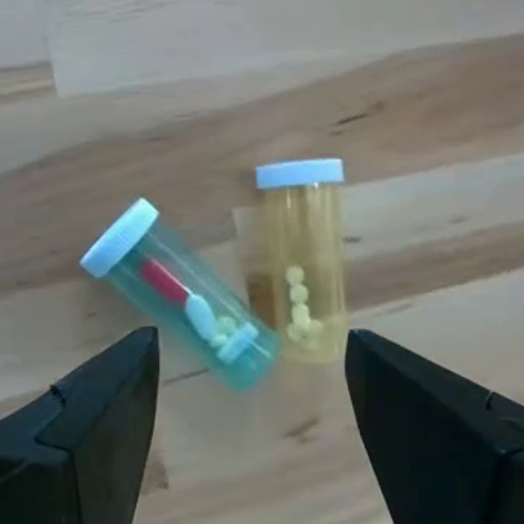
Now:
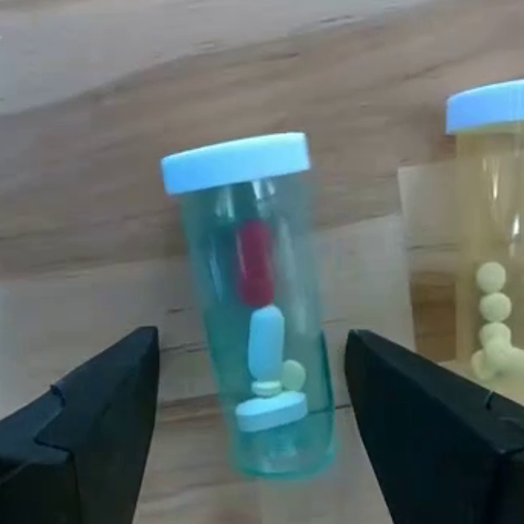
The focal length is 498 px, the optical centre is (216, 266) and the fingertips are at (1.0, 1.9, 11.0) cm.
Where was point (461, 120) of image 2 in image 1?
[264, 183]
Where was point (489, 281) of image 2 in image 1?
[294, 277]
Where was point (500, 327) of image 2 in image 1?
[302, 307]
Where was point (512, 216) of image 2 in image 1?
[300, 239]
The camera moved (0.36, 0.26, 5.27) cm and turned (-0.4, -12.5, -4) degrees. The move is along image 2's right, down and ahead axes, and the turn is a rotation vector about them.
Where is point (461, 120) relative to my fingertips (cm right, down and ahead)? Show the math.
Match in image 1: (264, 183)
Lens distortion: small
Corrected for the turn = (264, 183) rotated by (0.4, 12.5, 4) degrees = (384, 183)
Shift in x = 384 - 461 = -77 px
Pixels from centre = 384 - 216 = 168 px
Depth = (focal length × move right - pixels from centre × move ahead) / shift = (498 × 0.36 - 168 × 5.27) / (-77) = (179.28 - 885.36) / (-77) = -706.08 / (-77) = 9.2 cm
Right of the camera = (x - centre x) × depth / focal length = (461 - 216) × 9.2 / 498 = 4.5 cm
Down from the camera = (y - centre y) × depth / focal length = (120 - 266) × 9.2 / 498 = -2.7 cm
Offset = (right, down, depth) - fingertips = (4.5, -2.7, 9.2) - (1.0, 1.9, 11.0) = (3.5, -4.6, -1.8) cm
Would the fingertips close on that exact spot? no
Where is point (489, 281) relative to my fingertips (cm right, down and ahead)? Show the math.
Match in image 1: (294, 277)
Lens distortion: small
Corrected for the turn = (294, 277) rotated by (0.4, 12.5, 4) degrees = (410, 284)
Shift in x = 410 - 489 = -79 px
Pixels from centre = 410 - 216 = 194 px
Depth = (focal length × move right - pixels from centre × move ahead) / shift = (498 × 0.36 - 194 × 5.27) / (-79) = (179.28 - 1022.38) / (-79) = -843.1 / (-79) = 10.7 cm
Right of the camera = (x - centre x) × depth / focal length = (489 - 216) × 10.7 / 498 = 5.9 cm
Down from the camera = (y - centre y) × depth / focal length = (281 - 266) × 10.7 / 498 = 0.3 cm
Offset = (right, down, depth) - fingertips = (5.9, 0.3, 10.7) - (1.0, 1.9, 11.0) = (4.9, -1.6, -0.3) cm
Would the fingertips close on that exact spot? maybe
